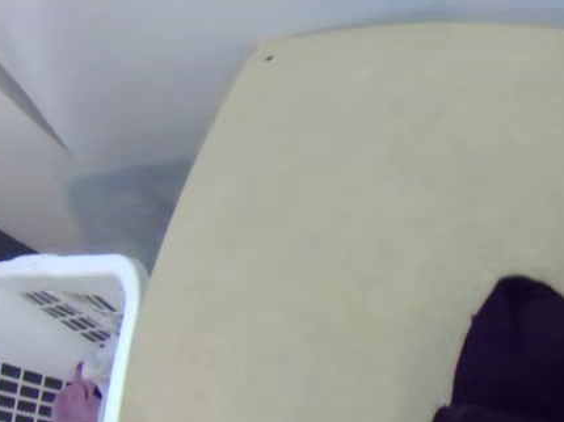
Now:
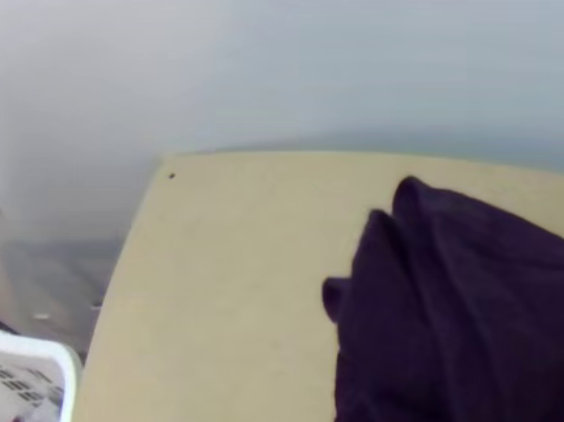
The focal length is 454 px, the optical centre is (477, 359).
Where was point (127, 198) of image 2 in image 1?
[209, 104]
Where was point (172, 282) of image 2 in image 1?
[269, 167]
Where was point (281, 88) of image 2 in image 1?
out of view
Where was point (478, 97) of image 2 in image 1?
out of view
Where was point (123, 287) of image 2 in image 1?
[203, 181]
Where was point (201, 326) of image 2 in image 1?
[309, 214]
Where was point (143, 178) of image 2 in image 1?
[228, 76]
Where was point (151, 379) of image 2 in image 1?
[237, 285]
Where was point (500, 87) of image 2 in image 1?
out of view
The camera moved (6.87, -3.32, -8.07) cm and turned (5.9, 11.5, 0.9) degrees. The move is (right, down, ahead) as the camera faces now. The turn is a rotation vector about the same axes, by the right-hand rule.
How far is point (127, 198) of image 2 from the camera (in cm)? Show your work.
Match in image 1: (209, 104)
Lens distortion: too large to triangulate
Depth by eye ≈ 39.6 cm
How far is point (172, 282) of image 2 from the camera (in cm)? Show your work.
Match in image 1: (269, 167)
Lens distortion: too large to triangulate
Depth by eye ≈ 31.4 cm
